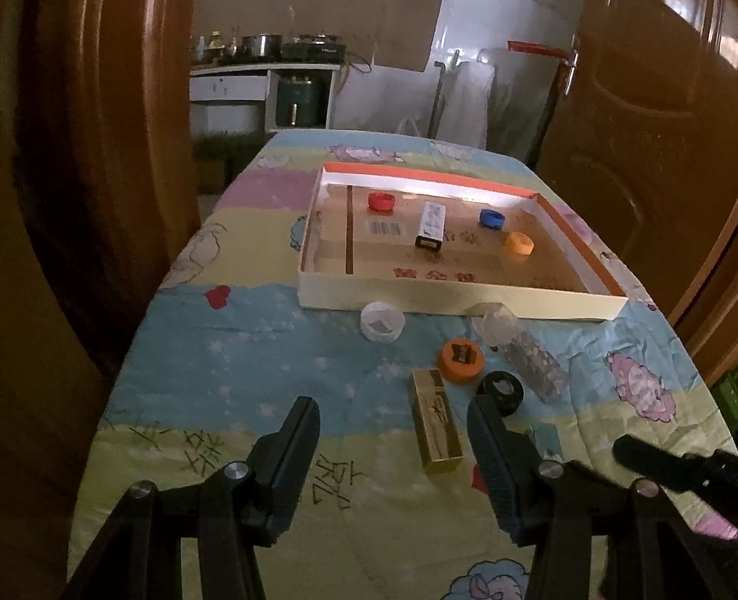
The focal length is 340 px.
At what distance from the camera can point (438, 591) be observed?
11.5 centimetres

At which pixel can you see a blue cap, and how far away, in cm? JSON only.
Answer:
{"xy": [492, 219], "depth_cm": 36.2}

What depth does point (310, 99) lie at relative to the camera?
154.5 centimetres

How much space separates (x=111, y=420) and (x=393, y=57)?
7.314ft

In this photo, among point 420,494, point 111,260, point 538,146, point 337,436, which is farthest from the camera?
point 538,146

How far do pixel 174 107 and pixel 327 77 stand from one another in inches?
61.57

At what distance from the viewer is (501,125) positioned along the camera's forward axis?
1.521 metres

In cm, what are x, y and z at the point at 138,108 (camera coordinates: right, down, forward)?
(-17.3, -14.2, 18.1)

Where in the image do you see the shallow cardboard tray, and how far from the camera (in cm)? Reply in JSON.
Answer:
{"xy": [456, 304], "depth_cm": 25.2}

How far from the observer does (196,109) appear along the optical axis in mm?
1536

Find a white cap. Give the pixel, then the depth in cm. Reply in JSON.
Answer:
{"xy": [382, 321], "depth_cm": 23.7}

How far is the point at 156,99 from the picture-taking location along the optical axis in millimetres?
196

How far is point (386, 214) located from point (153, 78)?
0.883 ft

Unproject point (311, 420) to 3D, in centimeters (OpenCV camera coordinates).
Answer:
(-1.9, 4.0, 10.8)

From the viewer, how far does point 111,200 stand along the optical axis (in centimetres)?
18.4

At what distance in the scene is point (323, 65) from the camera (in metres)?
1.334

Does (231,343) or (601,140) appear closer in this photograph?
(231,343)

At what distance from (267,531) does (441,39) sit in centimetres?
235.3

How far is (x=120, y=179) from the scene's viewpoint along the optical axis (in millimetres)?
187

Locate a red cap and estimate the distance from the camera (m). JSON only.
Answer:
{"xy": [382, 201], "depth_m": 0.362}

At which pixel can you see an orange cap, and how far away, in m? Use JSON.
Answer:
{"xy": [518, 244], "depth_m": 0.332}
